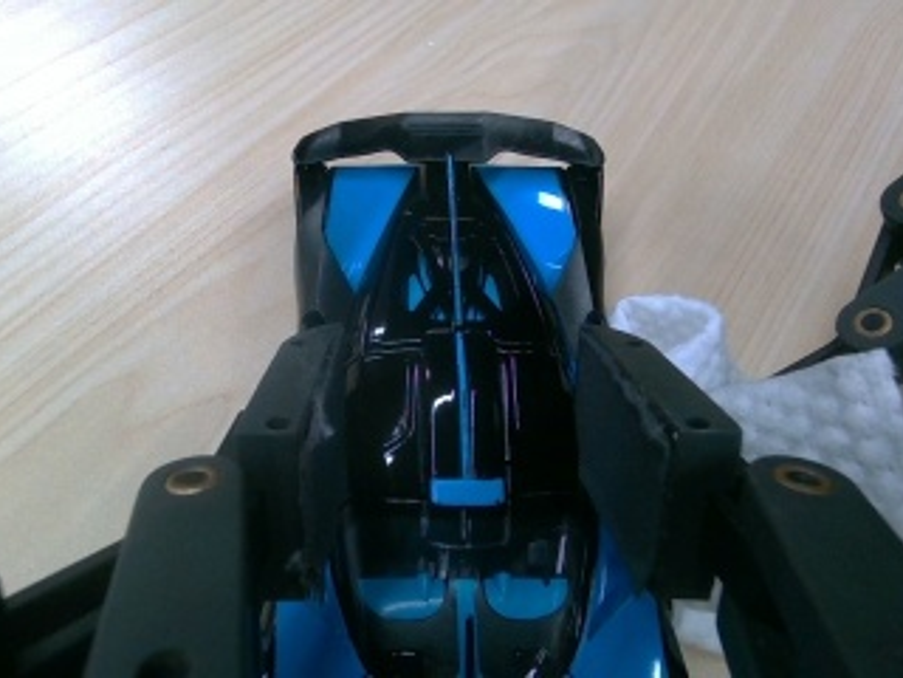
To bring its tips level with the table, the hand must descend 2.7 centimeters.
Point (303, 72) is 0.0 centimeters above the table.
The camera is 12.9 centimeters above the table.
